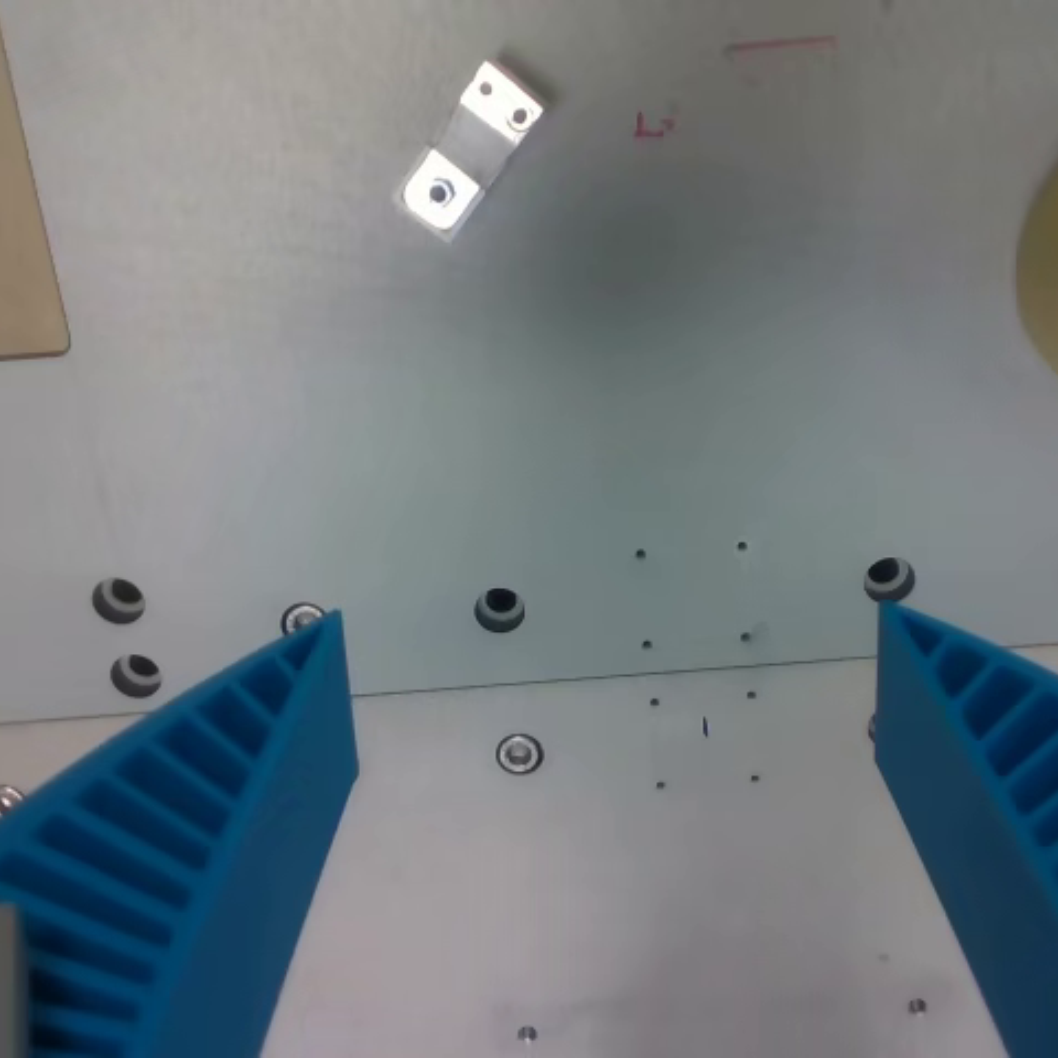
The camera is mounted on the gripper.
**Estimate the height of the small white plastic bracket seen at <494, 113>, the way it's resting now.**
Around 1.1 inches.

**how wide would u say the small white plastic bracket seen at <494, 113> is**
Around 0.8 inches.

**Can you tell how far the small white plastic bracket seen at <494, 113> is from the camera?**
Around 15.5 inches.

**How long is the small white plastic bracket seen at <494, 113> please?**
Around 2.1 inches.

